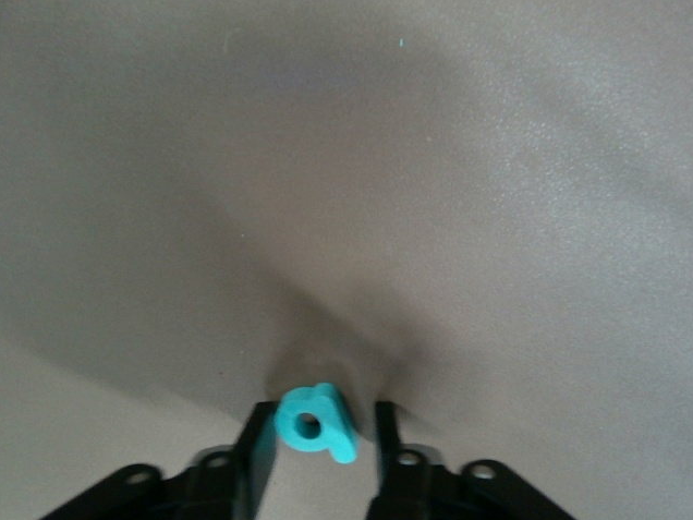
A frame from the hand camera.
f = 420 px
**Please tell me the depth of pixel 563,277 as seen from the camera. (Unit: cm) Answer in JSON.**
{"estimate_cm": 13.0}

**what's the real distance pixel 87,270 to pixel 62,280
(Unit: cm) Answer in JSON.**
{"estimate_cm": 1.1}

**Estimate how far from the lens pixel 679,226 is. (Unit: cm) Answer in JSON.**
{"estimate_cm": 12.2}

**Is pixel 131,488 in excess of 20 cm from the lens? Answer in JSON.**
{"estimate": false}

